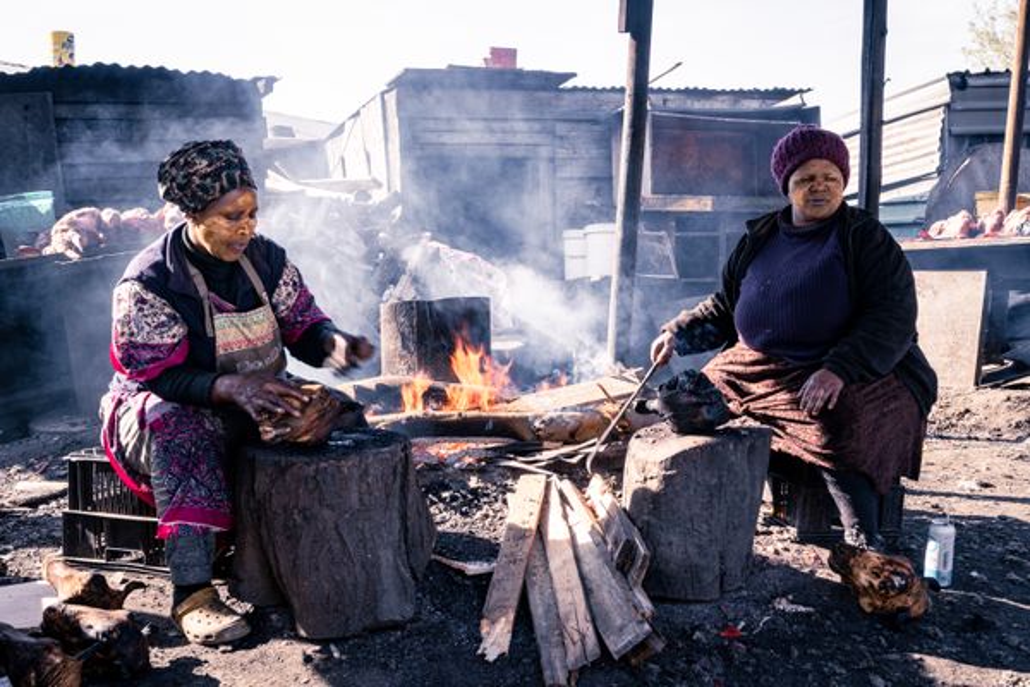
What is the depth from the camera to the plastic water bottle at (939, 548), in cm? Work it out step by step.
Edge pixels: (945, 517), (940, 587)
True size across the line of sight: about 33.4 cm
Size in pixels = sqrt((945 - 940)^2 + (587 - 517)^2) = 70 px
Focal length: about 750 px
Depth = focal length * true size / size in pixels = 750 * 33.4 / 70 = 357.9 cm
